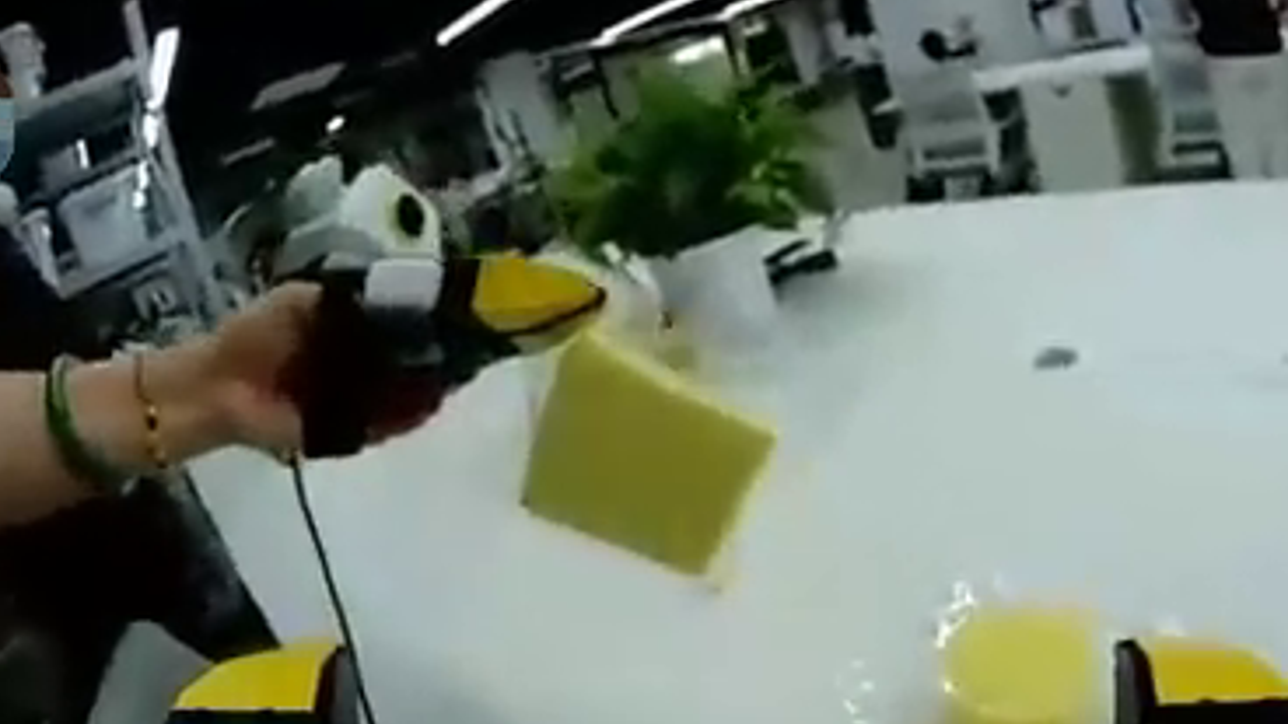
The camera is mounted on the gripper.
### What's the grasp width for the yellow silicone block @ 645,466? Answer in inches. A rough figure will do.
Around 3 inches

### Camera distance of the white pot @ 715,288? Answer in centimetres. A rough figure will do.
Around 90 centimetres

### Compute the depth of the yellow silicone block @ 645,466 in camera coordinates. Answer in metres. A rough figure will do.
Around 0.26 metres

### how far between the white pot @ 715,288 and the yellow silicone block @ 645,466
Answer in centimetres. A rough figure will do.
Around 64 centimetres

